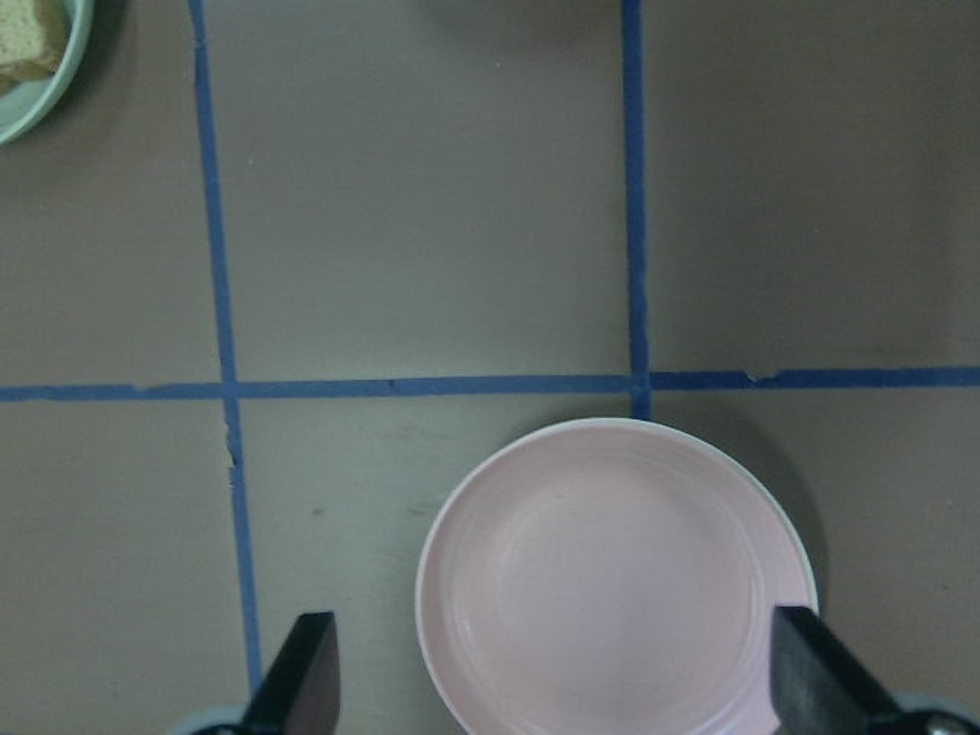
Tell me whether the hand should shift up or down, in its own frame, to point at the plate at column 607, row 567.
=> down
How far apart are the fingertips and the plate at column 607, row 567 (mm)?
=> approximately 246 millimeters
